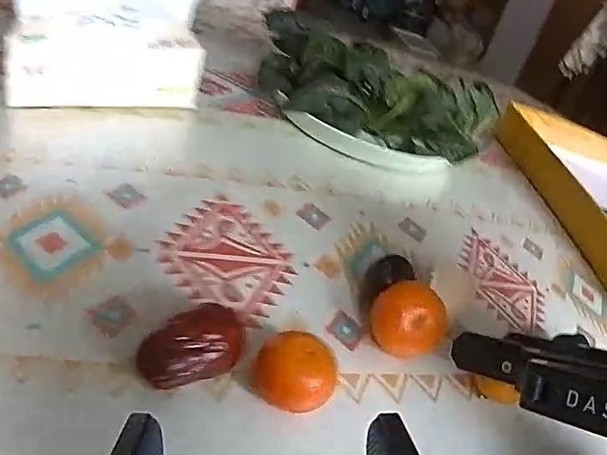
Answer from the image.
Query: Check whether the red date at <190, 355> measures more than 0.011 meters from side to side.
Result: Yes.
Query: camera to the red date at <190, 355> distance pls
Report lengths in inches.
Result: Approx. 8 inches.
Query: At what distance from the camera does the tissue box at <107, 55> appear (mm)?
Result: Approx. 314 millimeters.
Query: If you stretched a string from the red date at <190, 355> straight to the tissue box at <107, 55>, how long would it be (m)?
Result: Approx. 0.23 meters.
